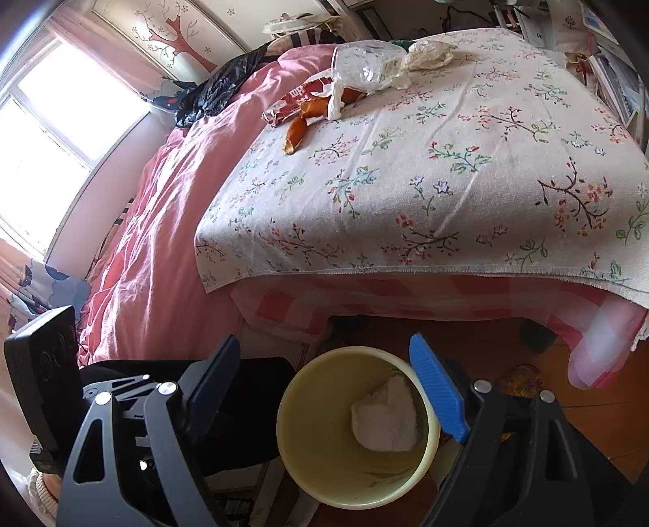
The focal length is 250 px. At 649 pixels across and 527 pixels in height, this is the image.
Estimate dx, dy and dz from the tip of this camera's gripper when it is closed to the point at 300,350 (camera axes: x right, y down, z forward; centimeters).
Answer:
(-5.0, 12.2, 36.6)

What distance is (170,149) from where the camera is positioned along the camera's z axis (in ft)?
3.340

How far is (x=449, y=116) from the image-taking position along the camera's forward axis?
0.512 feet

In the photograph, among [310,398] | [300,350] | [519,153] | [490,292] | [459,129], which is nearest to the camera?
[519,153]

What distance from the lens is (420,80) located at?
21.6 centimetres

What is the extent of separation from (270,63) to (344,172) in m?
0.808

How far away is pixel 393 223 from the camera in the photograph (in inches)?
6.09

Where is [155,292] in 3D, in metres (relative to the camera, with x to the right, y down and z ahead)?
(-0.243, 0.028, 0.300)

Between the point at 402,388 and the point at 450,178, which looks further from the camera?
the point at 402,388

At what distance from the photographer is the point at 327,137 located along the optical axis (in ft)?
0.799

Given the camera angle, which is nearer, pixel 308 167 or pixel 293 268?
pixel 308 167

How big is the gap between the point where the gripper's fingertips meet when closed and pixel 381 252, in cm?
8.9

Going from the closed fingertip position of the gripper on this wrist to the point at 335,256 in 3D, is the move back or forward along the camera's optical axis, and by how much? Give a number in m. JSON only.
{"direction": "forward", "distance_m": 0.086}

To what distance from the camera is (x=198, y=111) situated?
941 mm

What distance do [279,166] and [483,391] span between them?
27.8 centimetres

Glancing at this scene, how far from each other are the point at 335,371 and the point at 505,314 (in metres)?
0.244

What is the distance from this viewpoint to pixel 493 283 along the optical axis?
0.627 ft

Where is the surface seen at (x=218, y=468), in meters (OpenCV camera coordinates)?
(-0.155, 0.287, 0.257)

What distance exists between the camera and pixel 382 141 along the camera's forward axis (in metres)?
0.183

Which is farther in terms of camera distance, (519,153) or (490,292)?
(490,292)

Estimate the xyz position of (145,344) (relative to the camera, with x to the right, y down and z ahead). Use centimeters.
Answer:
(-25.5, 10.2, 27.8)

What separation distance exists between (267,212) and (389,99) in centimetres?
18.6

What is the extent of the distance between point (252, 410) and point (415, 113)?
1.404 ft

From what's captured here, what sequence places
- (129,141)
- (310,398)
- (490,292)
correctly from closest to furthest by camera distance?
1. (490,292)
2. (310,398)
3. (129,141)

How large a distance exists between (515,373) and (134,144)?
6.643 ft

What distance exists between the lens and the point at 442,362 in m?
0.084

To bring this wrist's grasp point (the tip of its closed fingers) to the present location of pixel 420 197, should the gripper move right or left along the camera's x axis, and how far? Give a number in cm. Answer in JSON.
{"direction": "right", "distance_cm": 5.5}
